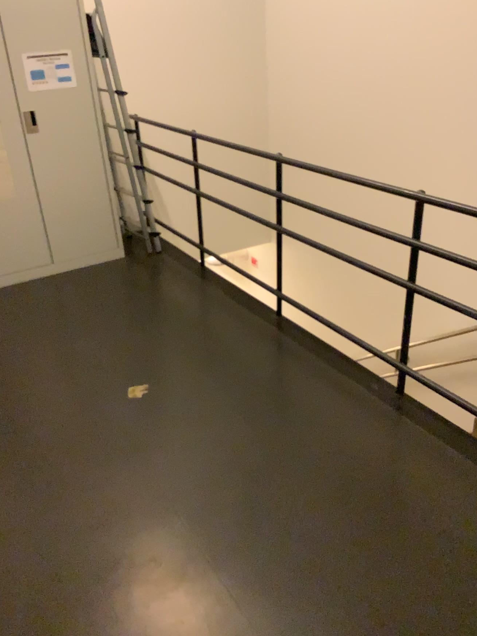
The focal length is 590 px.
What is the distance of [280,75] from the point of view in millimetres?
4651

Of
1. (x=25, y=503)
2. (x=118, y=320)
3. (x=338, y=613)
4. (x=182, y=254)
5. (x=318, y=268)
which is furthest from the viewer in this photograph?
(x=318, y=268)

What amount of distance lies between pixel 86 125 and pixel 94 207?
1.78 feet

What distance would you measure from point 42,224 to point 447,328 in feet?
9.03

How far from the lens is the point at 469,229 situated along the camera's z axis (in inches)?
140

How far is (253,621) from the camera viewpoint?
5.38 ft

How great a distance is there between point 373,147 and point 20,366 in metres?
2.66

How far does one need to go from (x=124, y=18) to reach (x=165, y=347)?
8.33 feet

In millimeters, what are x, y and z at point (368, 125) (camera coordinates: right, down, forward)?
(885, -1313, 3960)

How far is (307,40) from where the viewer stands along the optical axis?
424 centimetres

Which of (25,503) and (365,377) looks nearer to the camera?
(25,503)

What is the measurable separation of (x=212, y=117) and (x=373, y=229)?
2779 mm

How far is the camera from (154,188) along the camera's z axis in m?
4.63

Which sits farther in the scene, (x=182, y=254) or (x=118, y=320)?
(x=182, y=254)

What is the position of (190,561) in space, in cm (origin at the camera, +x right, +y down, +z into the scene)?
(-15, 74, 182)

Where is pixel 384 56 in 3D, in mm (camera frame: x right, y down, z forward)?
(925, -1651, 3661)

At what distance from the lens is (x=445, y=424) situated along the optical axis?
2333mm

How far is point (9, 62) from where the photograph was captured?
339 cm

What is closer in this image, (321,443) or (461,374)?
(321,443)

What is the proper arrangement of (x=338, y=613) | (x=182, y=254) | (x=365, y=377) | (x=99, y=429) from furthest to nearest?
(x=182, y=254) → (x=365, y=377) → (x=99, y=429) → (x=338, y=613)

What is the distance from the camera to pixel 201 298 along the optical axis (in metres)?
3.55

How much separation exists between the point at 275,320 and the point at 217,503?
1.30m

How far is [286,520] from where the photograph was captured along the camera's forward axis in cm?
194
